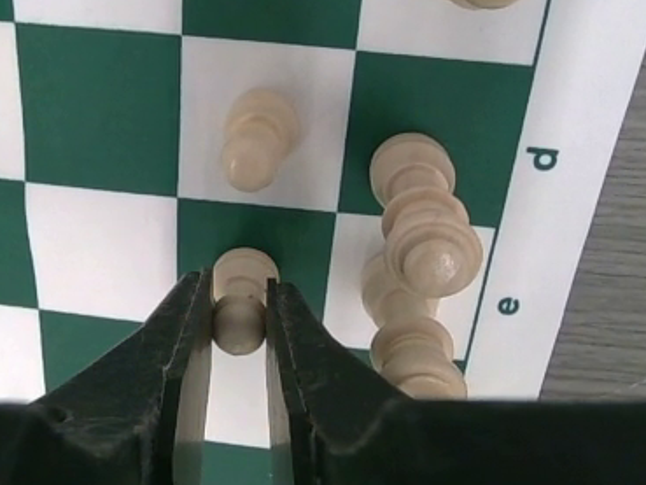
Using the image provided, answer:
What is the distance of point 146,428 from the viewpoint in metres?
0.07

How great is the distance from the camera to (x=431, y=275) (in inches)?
4.44

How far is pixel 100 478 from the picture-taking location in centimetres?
4.6

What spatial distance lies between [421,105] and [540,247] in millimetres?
44

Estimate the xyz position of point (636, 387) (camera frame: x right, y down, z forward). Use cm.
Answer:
(7.8, 3.6, 18.2)

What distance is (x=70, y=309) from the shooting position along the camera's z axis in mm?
173

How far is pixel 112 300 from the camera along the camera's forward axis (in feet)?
0.56

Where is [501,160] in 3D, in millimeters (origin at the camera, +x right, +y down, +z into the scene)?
(39, -18, 153)

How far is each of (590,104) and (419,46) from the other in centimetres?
3.8

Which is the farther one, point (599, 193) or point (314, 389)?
point (599, 193)

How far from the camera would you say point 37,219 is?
0.16 metres

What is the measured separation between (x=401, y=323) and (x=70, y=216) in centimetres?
8.2

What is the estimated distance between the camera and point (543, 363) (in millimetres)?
178

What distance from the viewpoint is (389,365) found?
128 millimetres

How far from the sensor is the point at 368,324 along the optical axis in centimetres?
17.3

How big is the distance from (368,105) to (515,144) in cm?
3.3

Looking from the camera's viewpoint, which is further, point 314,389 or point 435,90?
point 435,90

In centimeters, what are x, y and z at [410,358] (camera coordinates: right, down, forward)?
(1.6, 2.1, 12.7)

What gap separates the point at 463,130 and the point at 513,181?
0.66 inches

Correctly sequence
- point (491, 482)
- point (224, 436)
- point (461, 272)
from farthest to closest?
point (224, 436) → point (461, 272) → point (491, 482)

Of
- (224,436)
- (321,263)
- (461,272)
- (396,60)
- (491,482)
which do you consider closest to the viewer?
(491,482)

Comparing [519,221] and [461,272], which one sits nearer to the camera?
[461,272]
